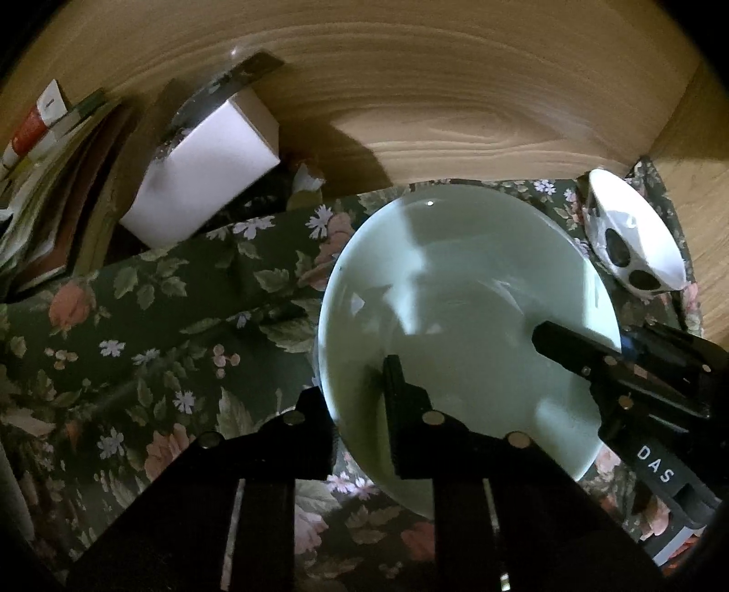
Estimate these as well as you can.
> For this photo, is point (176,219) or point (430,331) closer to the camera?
point (176,219)
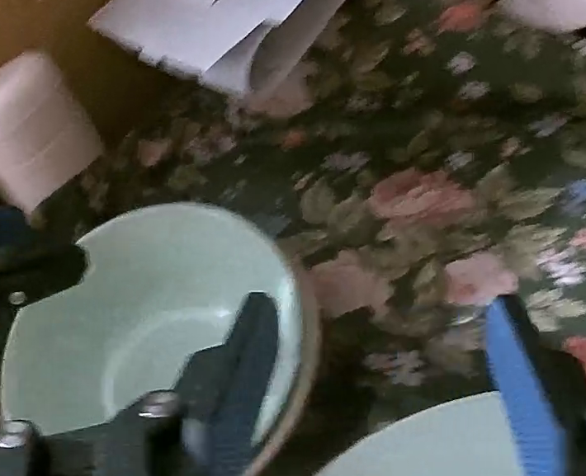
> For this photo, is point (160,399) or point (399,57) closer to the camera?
point (160,399)
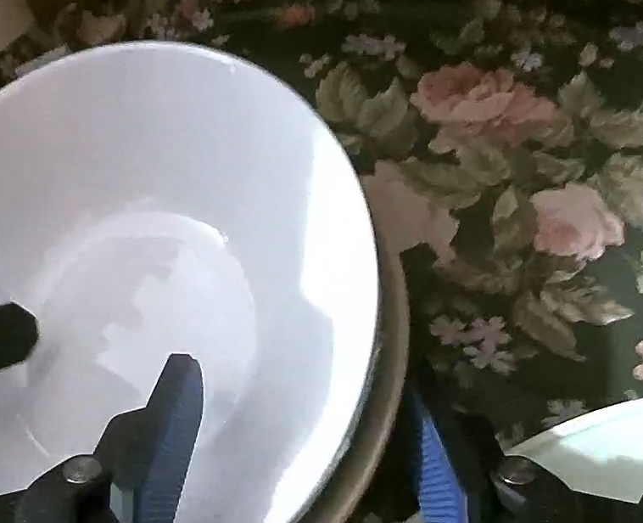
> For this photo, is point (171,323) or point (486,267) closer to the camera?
point (171,323)
